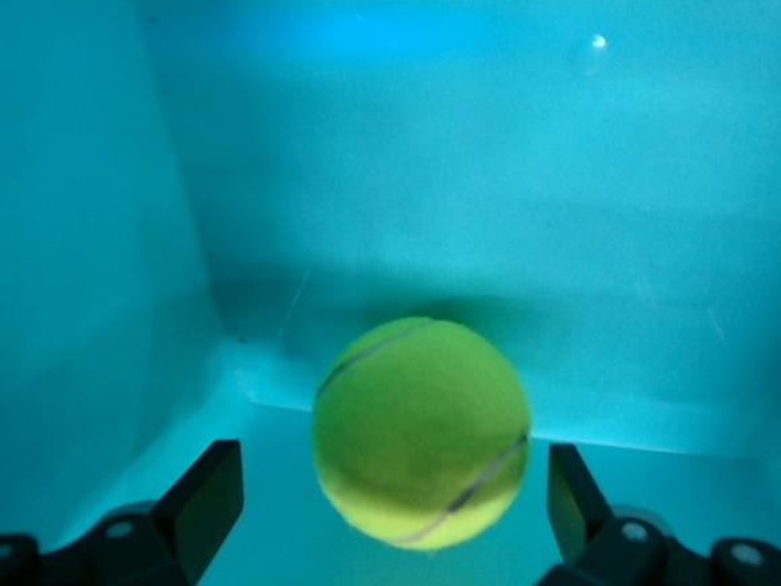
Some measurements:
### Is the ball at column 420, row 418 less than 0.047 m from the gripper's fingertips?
yes

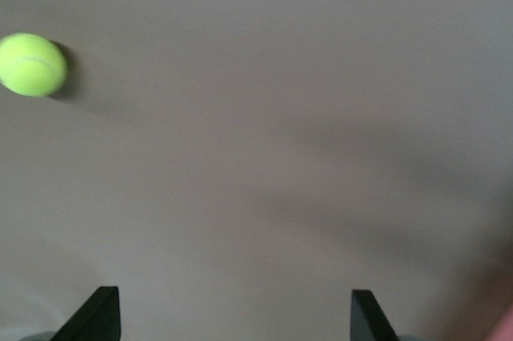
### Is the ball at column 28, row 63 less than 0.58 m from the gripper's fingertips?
yes

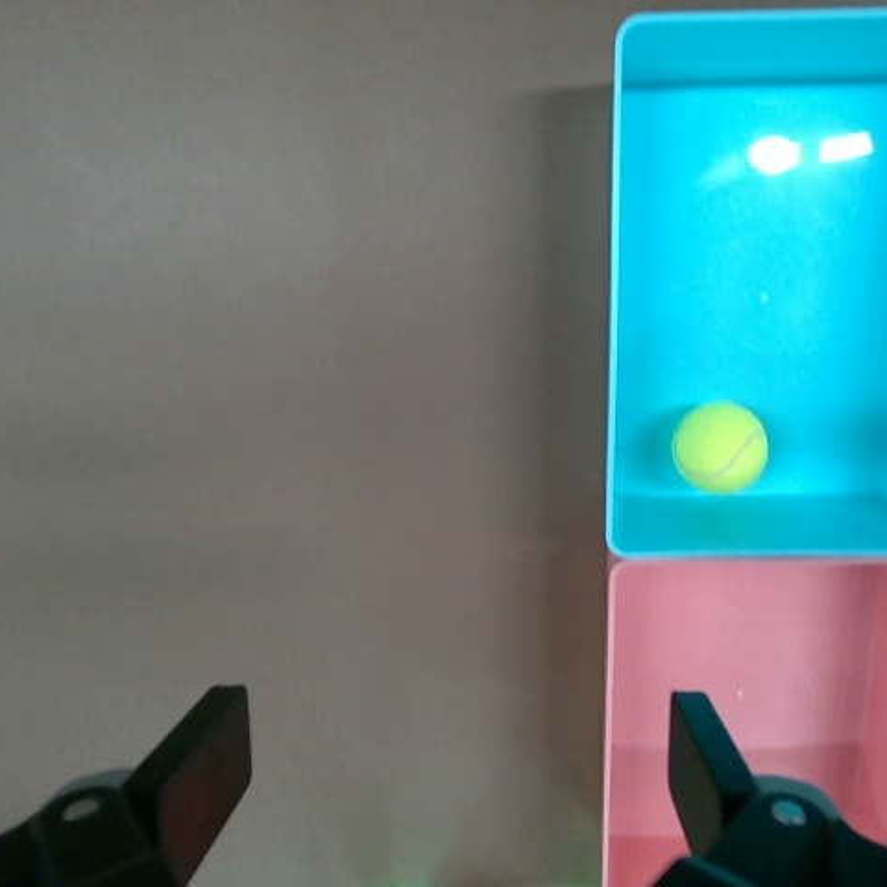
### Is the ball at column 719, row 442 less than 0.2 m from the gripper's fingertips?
no

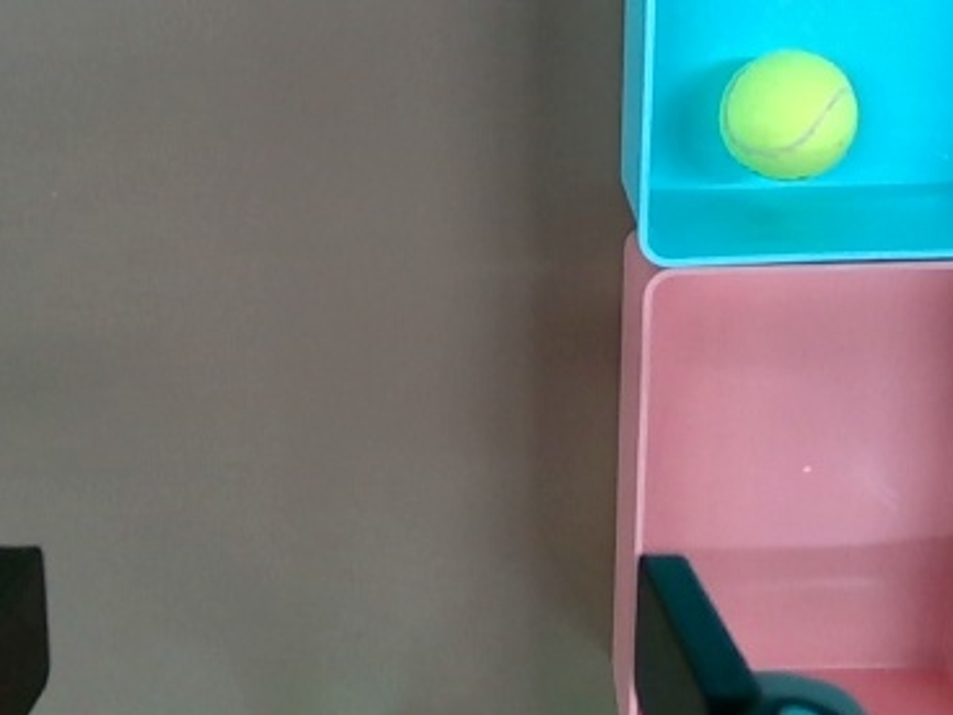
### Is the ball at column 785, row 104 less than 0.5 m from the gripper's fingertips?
yes

